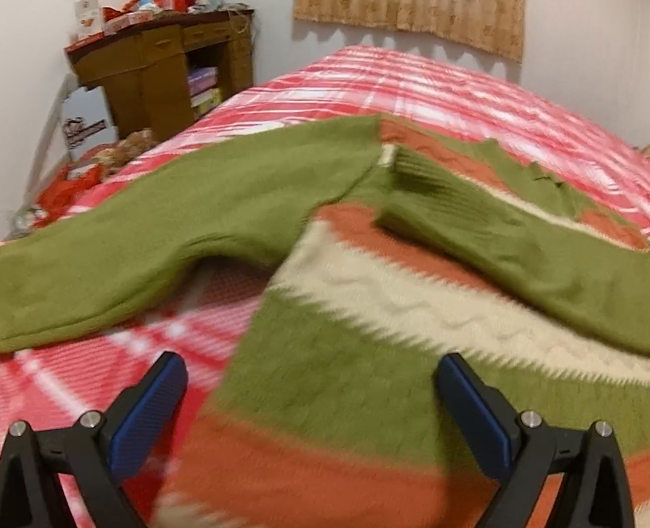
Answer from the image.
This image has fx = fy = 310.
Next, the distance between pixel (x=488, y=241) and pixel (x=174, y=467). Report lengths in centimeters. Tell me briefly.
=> Roughly 19.2 cm.
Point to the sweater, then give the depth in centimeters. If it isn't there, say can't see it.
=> (x=367, y=376), 10.5 cm
